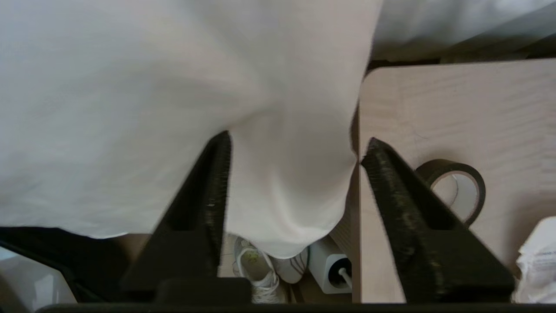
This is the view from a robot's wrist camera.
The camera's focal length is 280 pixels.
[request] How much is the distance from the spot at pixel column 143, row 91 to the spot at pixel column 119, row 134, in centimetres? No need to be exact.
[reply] 3 cm
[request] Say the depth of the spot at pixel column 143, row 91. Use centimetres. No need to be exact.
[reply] 15 cm
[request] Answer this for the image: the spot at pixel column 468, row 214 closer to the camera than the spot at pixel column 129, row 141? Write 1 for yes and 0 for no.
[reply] 0
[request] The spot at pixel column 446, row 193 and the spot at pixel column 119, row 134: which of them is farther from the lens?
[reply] the spot at pixel column 446, row 193
